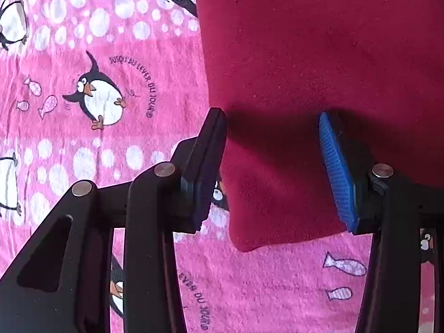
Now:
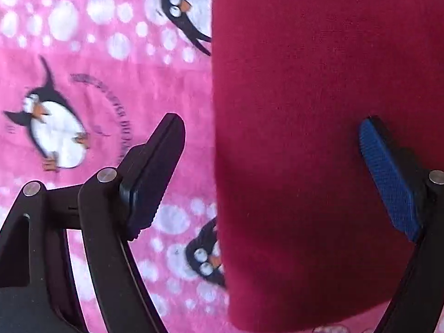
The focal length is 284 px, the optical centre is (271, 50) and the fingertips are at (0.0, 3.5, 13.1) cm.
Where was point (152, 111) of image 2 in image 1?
[170, 73]
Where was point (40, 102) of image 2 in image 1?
[88, 83]
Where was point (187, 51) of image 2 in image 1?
[192, 22]
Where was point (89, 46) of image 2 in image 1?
[120, 36]
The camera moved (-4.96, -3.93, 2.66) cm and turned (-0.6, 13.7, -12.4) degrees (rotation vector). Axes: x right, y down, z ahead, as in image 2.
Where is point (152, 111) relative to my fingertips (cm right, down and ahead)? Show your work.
Match in image 1: (170, 73)
Lens distortion: too large to triangulate
Depth by eye ≈ 13.8 cm
Right of the camera ≈ -6.2 cm
Down from the camera ≈ 3.2 cm
From the fingertips = (right, down, depth) - fingertips = (-6.2, 3.2, 13.8) - (0.0, 3.5, 13.1) = (-6.2, -0.3, 0.7) cm
Between the fingers? no
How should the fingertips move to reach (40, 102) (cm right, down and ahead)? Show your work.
Match in image 1: (88, 83)
Lens distortion: too large to triangulate
Depth by eye ≈ 11.3 cm
Right of the camera ≈ -12.4 cm
Down from the camera ≈ 2.8 cm
From the fingertips = (right, down, depth) - fingertips = (-12.4, 2.8, 11.3) - (0.0, 3.5, 13.1) = (-12.4, -0.7, -1.8) cm
Between the fingers? no
